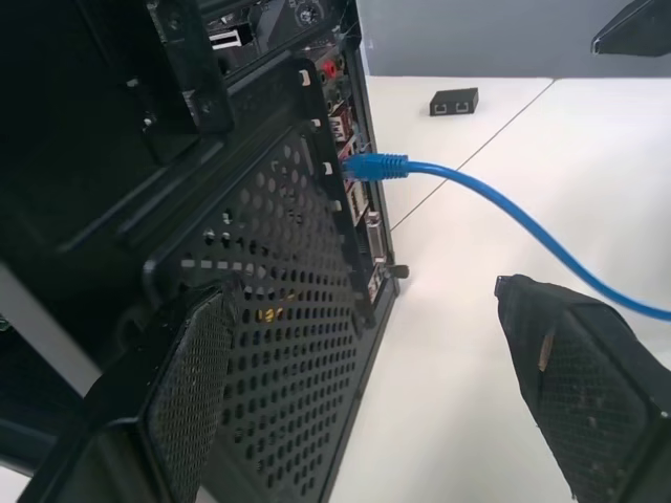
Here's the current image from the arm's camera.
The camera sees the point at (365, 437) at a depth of 229 mm.
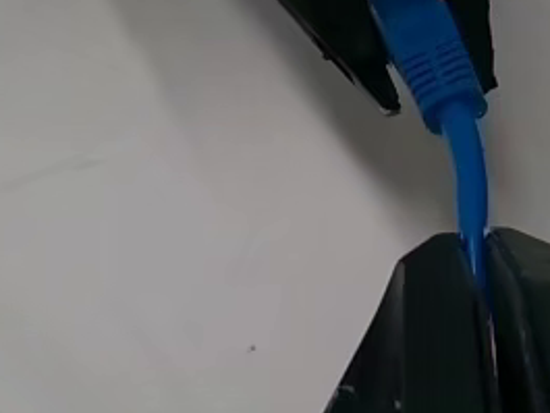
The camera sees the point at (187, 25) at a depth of 207 mm.
